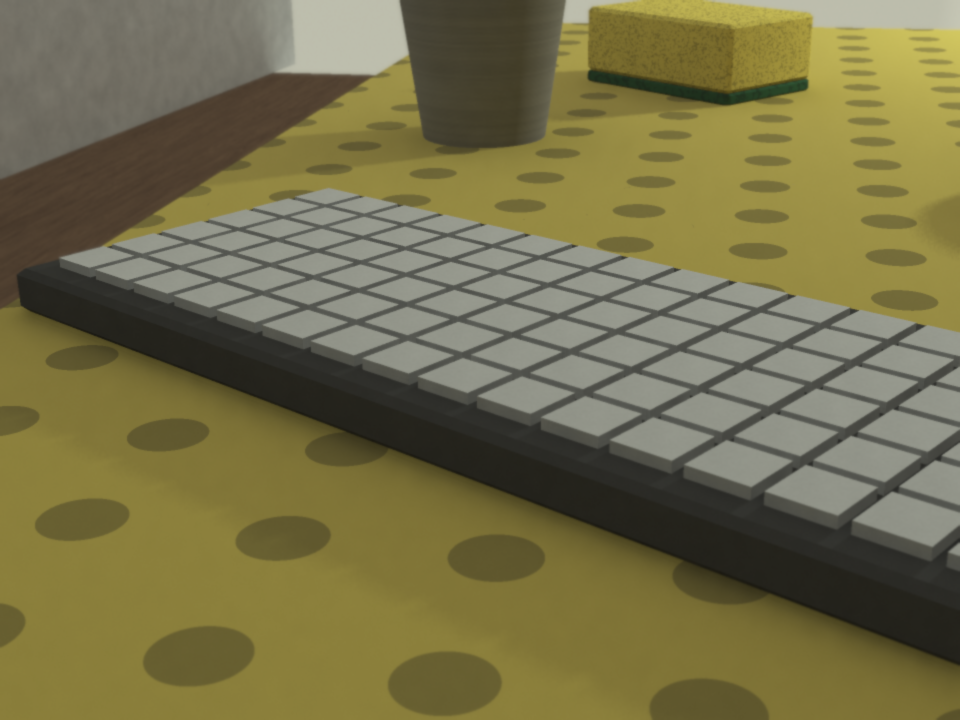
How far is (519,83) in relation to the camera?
2.090 feet

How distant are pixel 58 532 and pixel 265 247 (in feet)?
0.517

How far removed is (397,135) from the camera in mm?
675

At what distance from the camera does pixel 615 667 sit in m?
0.255

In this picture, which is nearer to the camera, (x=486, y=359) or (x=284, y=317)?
(x=486, y=359)

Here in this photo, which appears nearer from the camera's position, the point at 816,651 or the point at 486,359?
the point at 816,651

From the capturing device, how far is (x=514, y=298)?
0.398m

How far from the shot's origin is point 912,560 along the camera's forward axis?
0.857 feet

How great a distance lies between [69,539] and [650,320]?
15.8 centimetres

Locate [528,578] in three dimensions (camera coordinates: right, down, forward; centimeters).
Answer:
(1.0, 4.3, 28.5)

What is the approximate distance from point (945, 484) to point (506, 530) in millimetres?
90

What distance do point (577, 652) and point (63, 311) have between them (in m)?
0.227

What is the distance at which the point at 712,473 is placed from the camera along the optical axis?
28.9cm

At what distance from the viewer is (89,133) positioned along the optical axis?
430.8cm

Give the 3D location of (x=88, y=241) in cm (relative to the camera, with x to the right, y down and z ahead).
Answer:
(-91.1, -27.6, 333.1)

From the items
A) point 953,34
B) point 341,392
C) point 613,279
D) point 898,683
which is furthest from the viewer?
point 953,34

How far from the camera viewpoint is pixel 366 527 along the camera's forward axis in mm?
306
